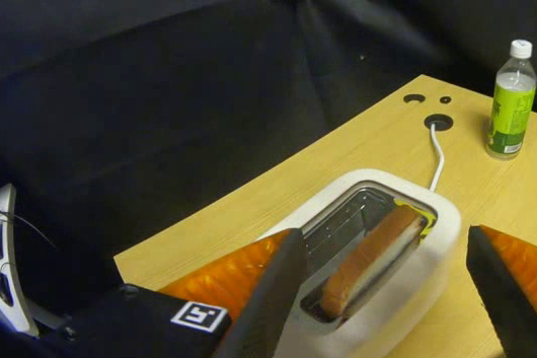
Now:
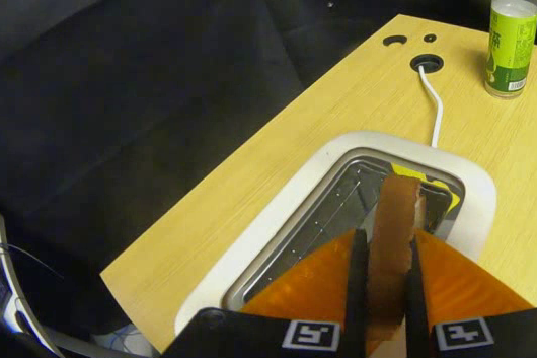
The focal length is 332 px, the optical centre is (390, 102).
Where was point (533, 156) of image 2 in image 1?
[514, 208]
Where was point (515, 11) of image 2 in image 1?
[516, 85]
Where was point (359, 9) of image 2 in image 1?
[386, 64]
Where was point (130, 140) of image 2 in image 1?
[161, 150]
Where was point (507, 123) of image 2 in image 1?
[498, 179]
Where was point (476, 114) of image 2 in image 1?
[473, 169]
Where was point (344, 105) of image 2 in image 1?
[361, 149]
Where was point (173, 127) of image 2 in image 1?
[203, 145]
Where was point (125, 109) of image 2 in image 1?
[162, 122]
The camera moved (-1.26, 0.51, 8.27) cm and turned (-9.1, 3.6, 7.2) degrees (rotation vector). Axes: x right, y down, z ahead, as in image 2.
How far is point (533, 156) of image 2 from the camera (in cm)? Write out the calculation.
In image 1: (514, 208)
Lens distortion: too large to triangulate
Depth ≈ 38.7 cm
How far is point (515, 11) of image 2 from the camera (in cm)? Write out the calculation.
In image 1: (516, 85)
Lens distortion: too large to triangulate
Depth ≈ 38.9 cm
